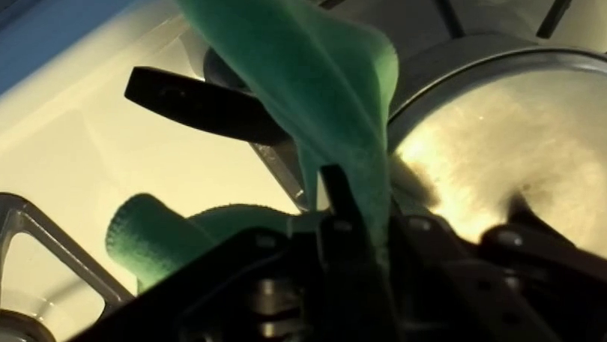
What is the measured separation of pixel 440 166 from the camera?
0.823ft

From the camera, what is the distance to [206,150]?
1.113 ft

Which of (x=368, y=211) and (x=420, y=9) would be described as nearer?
(x=368, y=211)

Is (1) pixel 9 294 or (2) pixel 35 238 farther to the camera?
(1) pixel 9 294

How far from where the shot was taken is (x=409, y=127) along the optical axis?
0.241 meters

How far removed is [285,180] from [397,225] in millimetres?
216

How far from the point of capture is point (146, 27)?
11.24 inches

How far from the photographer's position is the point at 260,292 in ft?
0.387

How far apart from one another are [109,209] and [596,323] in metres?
0.301

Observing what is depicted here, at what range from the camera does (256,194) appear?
0.364m

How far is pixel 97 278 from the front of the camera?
0.375 m

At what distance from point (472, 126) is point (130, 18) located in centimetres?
18.0

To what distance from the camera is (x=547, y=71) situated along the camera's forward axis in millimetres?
233

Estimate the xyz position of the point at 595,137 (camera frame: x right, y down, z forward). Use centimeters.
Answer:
(12.7, -1.5, 25.2)

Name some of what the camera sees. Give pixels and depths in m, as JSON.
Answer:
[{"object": "lid", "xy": [557, 139], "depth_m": 0.250}]

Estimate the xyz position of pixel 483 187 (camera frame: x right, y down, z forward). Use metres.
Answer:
(0.081, 0.007, 0.260)

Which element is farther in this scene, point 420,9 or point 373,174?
point 420,9

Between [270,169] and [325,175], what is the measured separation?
188mm
